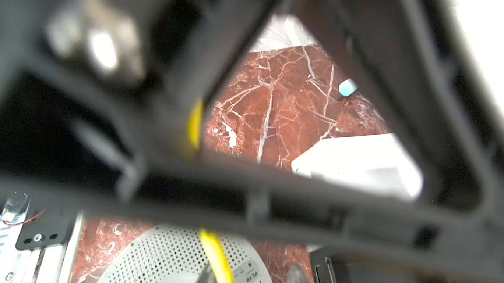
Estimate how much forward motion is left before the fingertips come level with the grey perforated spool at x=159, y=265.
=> 0.12 metres
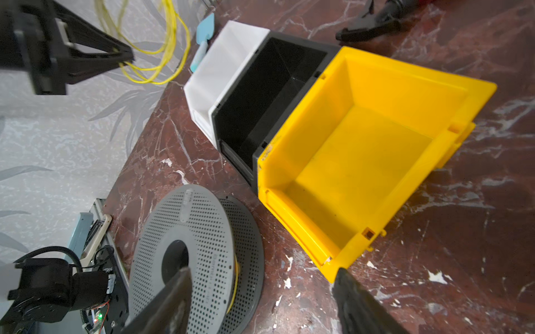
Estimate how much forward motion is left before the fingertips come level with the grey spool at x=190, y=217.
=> 0.14 metres
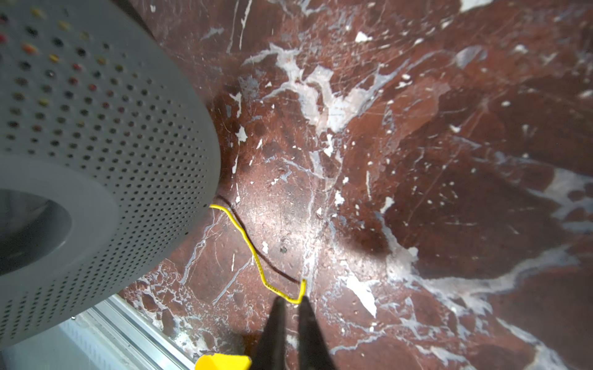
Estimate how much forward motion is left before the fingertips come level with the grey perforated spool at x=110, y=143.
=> 0.02 metres
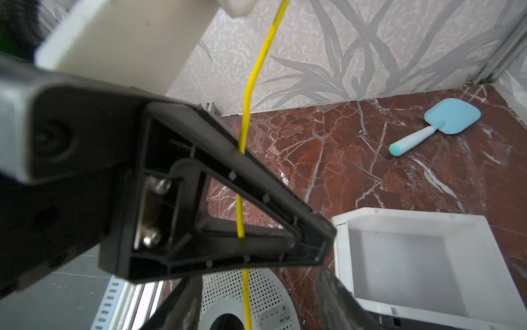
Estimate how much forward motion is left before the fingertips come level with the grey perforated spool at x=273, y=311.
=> 0.08 metres
